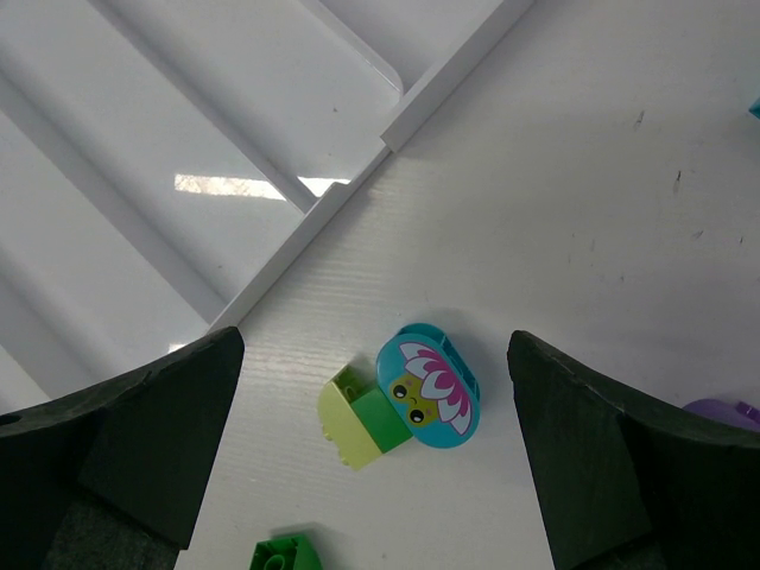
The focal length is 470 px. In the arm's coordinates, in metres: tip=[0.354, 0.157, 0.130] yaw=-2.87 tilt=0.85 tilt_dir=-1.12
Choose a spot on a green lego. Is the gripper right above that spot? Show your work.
Green lego: at (289, 552)
Spot straight below the gripper: (423, 306)
Offset right in the picture ≈ -0.079 m
Offset up in the picture ≈ -0.150 m
Picture right, in the arm's axes = (cos(yaw), sin(yaw)) = (cos(-2.87), sin(-2.87)) = (-0.963, -0.268)
Picture up, in the arm's axes = (-sin(yaw), cos(yaw)) = (0.268, -0.963)
Move = offset right × picture right + offset up × picture up = -0.079 × (-0.963, -0.268) + (-0.150) × (0.268, -0.963) = (0.036, 0.166) m
New position = tip + move = (0.354, 0.157) + (0.036, 0.166) = (0.390, 0.323) m
Distance to move = √(0.036² + 0.166²) = 0.170 m
Lined up (within 0.02 m)? 0.170 ≥ 0.02, so no
